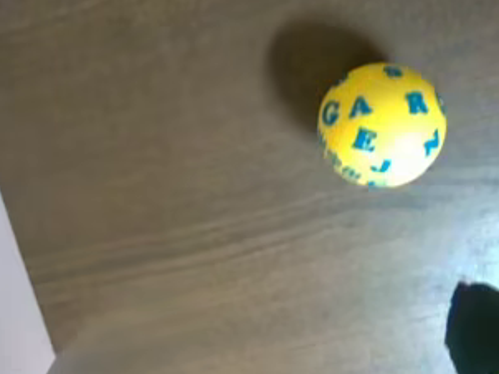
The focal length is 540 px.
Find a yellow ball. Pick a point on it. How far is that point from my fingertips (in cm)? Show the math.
Where the fingertips would meet: at (203, 307), depth ≈ 9.5 cm
Yellow ball: at (380, 123), depth ≈ 26.1 cm
Ahead = object depth - fingertip depth = 26.1 - 9.5 = 16.6 cm
Right of the fingertips ≈ 8.6 cm
Down from the fingertips ≈ -2.9 cm
Total distance = √(ahead² + right² + down²) = √(16.6² + 8.6² + (-2.9)²) = 18.9 cm
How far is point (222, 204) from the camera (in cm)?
33.8
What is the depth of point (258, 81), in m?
0.325
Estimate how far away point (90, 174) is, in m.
0.341
